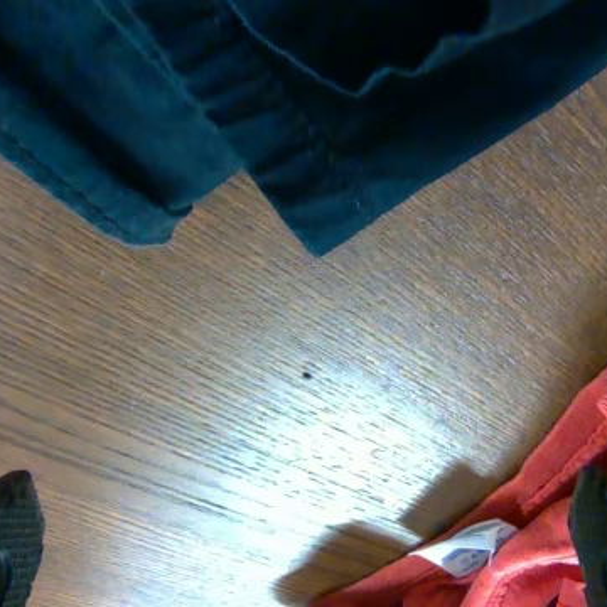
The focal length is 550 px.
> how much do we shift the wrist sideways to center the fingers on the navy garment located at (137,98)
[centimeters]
2.8 left
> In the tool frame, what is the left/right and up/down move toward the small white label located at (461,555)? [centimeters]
5.7 right and 10.2 down
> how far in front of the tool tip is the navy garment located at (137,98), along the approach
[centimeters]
2.5
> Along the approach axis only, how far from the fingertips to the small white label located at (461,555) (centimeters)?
7.1
